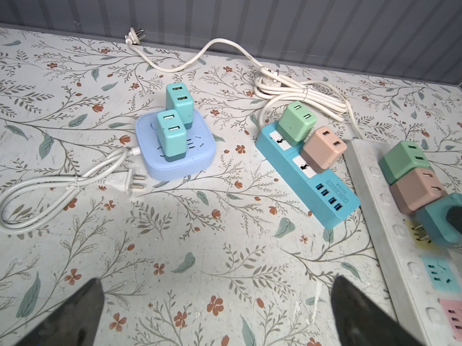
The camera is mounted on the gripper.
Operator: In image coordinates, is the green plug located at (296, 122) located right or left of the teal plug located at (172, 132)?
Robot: right
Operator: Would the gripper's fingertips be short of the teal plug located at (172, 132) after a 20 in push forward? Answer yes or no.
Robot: no
